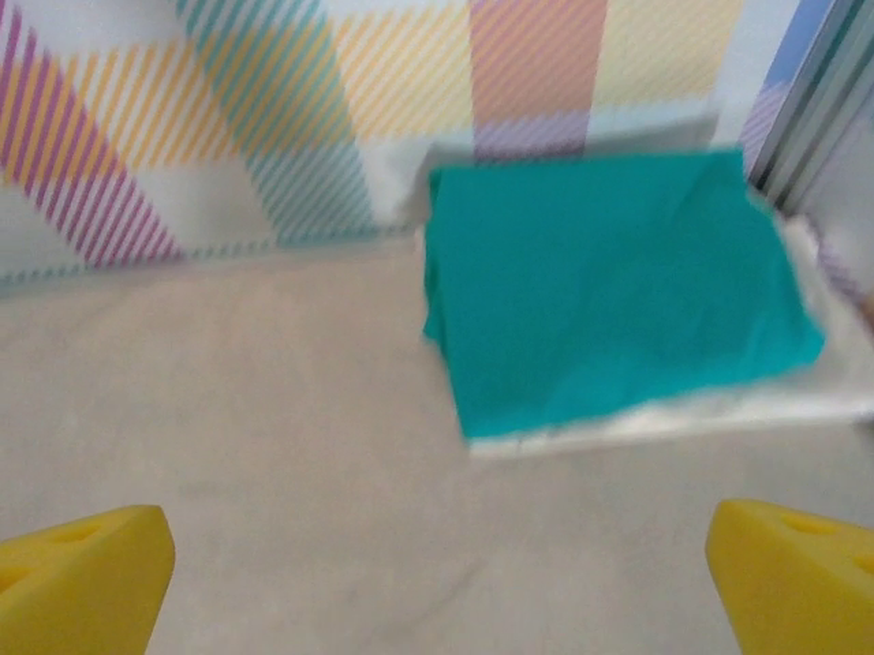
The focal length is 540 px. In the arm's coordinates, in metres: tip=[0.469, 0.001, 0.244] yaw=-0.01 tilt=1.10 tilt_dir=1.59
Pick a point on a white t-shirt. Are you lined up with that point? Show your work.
White t-shirt: pixel (724, 407)
Spot straight below the gripper: below the picture
Offset right in the picture ≈ 0.162 m
Offset up in the picture ≈ 0.128 m
Picture right, in the arm's axes = (cos(yaw), sin(yaw)) = (cos(-0.01), sin(-0.01)) = (1.000, -0.010)
Picture up, in the arm's axes = (-sin(yaw), cos(yaw)) = (0.010, 1.000)
Move = offset right * picture right + offset up * picture up = 0.162 * (1.000, -0.010) + 0.128 * (0.010, 1.000) = (0.163, 0.126) m
New position = tip + move = (0.469, 0.001) + (0.163, 0.126) = (0.632, 0.127) m
Length of the move = sqrt(0.163^2 + 0.126^2) = 0.206 m
Lined up (within 0.02 m)? 0.206 >= 0.02, so no
